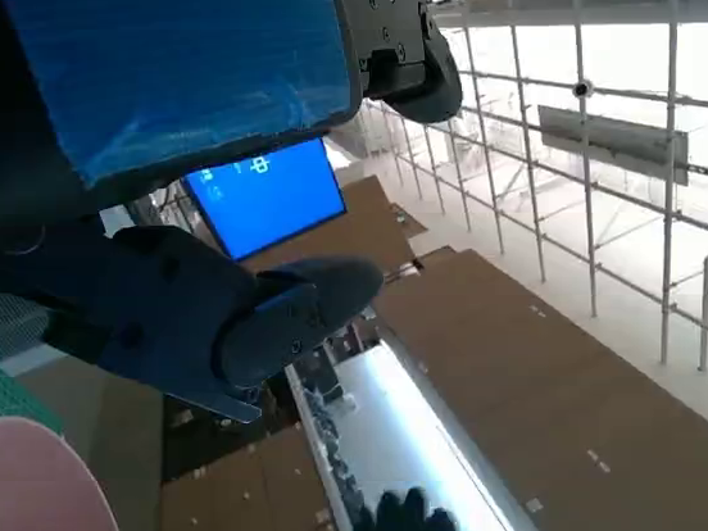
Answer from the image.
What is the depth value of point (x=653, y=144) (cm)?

281 cm

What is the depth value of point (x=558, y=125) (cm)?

341 cm

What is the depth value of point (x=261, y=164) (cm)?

136 cm

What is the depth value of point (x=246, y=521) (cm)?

213 cm

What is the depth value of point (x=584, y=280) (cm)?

339 cm

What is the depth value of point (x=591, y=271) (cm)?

335 cm

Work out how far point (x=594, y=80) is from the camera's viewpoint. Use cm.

304 cm

